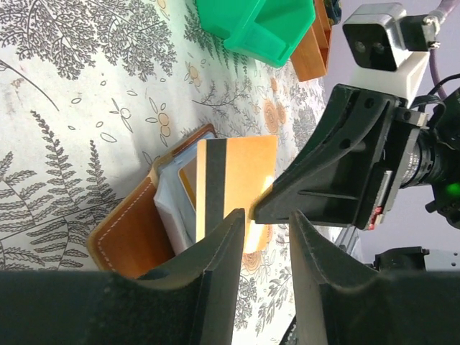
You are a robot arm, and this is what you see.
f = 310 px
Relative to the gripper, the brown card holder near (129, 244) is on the left.
